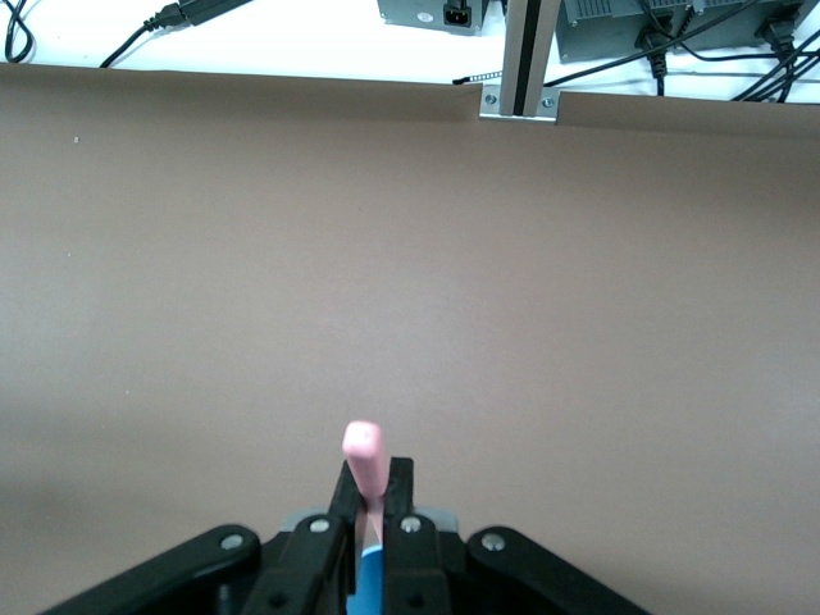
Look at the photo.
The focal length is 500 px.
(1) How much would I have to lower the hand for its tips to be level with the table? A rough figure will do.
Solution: 0.29 m.
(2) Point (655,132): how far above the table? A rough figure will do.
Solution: 0.00 m.
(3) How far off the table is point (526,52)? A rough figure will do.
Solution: 0.09 m.
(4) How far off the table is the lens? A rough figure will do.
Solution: 0.47 m.
